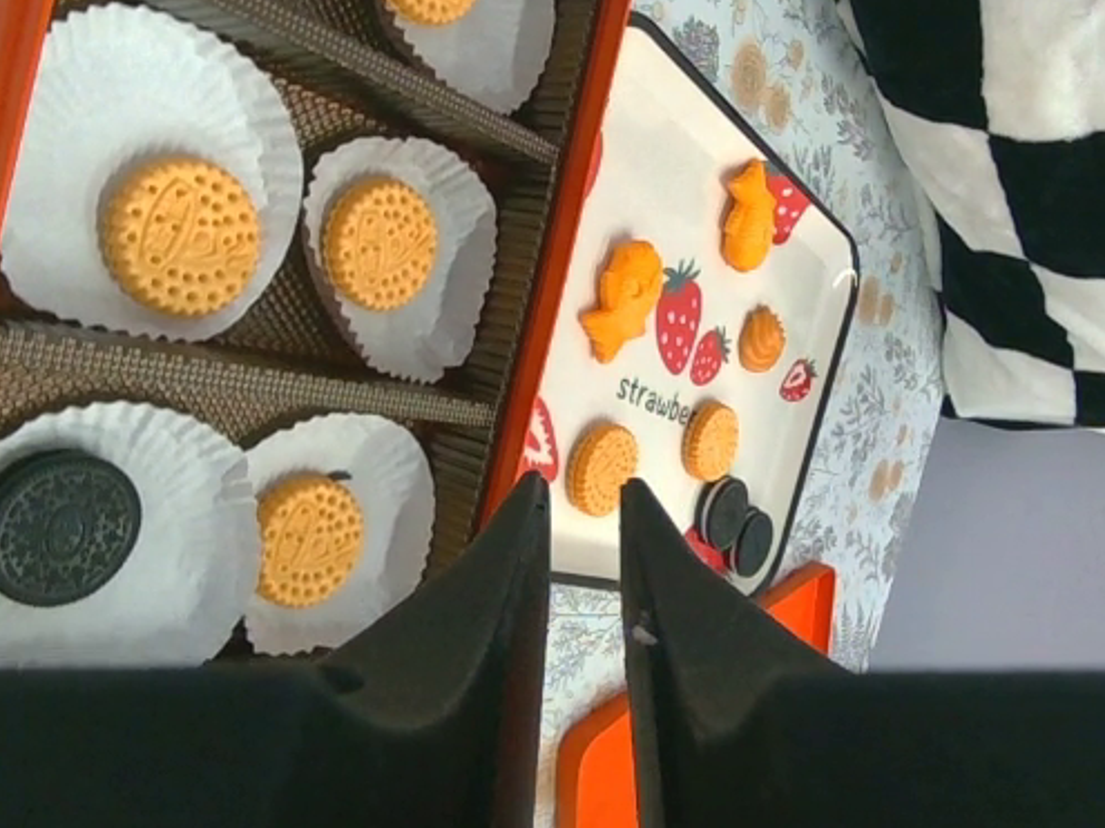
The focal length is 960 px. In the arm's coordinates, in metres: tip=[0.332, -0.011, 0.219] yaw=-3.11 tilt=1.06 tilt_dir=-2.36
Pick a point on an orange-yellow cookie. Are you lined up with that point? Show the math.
Orange-yellow cookie: pixel (179, 233)
Where the gripper would land if lowered vertically: (37, 331)
Gap right in the picture ≈ 0.045 m
Gap up in the picture ≈ 0.024 m
Picture right, in the arm's axes = (cos(yaw), sin(yaw)) = (cos(-3.11), sin(-3.11)) = (-1.000, -0.032)
Picture up, in the arm's axes = (-sin(yaw), cos(yaw)) = (0.032, -1.000)
Move = gap right × picture right + gap up × picture up = 0.045 × (-1.000, -0.032) + 0.024 × (0.032, -1.000) = (-0.044, -0.025) m
New position = tip + move = (0.332, -0.011) + (-0.044, -0.025) = (0.288, -0.036) m
Distance to move = √((-0.044)² + (-0.025)²) = 0.051 m
Lined up (within 0.02 m)? 0.051 ≥ 0.02, so no
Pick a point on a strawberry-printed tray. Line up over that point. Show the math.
Strawberry-printed tray: pixel (677, 137)
Where the gripper would land if lowered vertically: (37, 331)
Gap right in the picture ≈ 0.330 m
Gap up in the picture ≈ 0.051 m
Picture right, in the arm's axes = (cos(yaw), sin(yaw)) = (cos(-3.11), sin(-3.11)) = (-1.000, -0.032)
Picture up, in the arm's axes = (-sin(yaw), cos(yaw)) = (0.032, -1.000)
Move = gap right × picture right + gap up × picture up = 0.330 × (-1.000, -0.032) + 0.051 × (0.032, -1.000) = (-0.328, -0.062) m
New position = tip + move = (0.332, -0.011) + (-0.328, -0.062) = (0.004, -0.073) m
Distance to move = √((-0.328)² + (-0.062)²) = 0.334 m
Lined up to begin with (within 0.02 m)? 0.334 ≥ 0.02, so no
